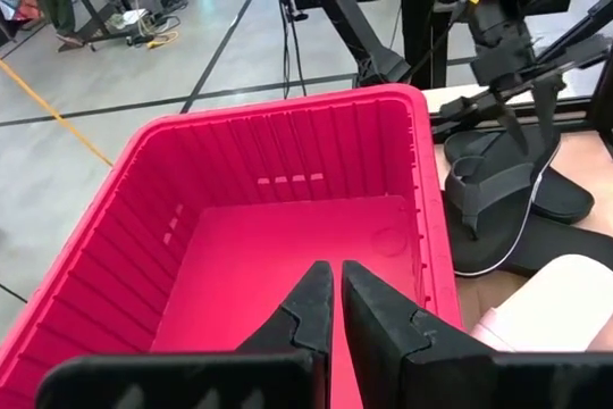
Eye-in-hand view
<question>Which way, right or left, should the robot turn its wrist to bring the pale pink slide located at column 553, row 316 to the middle of the picture?</question>
<answer>right</answer>
<question>To fix the centring error on the strap located at column 472, row 197, should the camera be rotated left or right?</question>
<answer>right</answer>
<question>Starting a slow upward pan at the bottom of the picture, which would a viewer see before the other: the strap located at column 472, row 197 or the pale pink slide located at column 553, row 316?</question>
<answer>the pale pink slide</answer>
